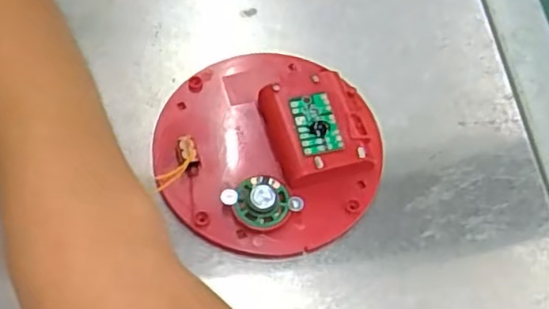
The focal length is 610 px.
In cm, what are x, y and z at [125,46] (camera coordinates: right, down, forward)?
(-9.1, -6.6, 36.9)

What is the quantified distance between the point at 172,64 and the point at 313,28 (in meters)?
0.090

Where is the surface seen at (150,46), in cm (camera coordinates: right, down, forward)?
(-7.5, -6.6, 37.0)

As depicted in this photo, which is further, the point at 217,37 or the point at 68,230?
the point at 217,37

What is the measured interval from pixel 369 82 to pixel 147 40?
137mm

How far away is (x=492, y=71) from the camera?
37.5 cm

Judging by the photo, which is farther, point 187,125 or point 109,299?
point 187,125

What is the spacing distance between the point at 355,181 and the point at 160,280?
0.153m

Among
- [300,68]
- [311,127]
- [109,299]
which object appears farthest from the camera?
[300,68]

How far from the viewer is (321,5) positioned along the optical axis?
38.6 cm

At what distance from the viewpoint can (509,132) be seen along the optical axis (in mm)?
352

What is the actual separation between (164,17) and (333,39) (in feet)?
0.348

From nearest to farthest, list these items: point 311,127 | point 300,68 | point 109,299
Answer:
point 109,299, point 311,127, point 300,68

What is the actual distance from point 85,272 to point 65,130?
0.064 metres

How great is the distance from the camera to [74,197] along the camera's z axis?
0.690ft

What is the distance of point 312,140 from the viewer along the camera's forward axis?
31.8 centimetres

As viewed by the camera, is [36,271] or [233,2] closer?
[36,271]

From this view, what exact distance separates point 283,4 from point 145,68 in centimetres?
9.7

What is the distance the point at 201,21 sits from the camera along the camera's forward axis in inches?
15.00

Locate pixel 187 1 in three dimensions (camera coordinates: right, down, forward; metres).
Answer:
(-0.055, -0.097, 0.389)

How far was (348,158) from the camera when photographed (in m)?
0.316

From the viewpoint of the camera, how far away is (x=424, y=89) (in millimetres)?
366

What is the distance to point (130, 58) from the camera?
366mm
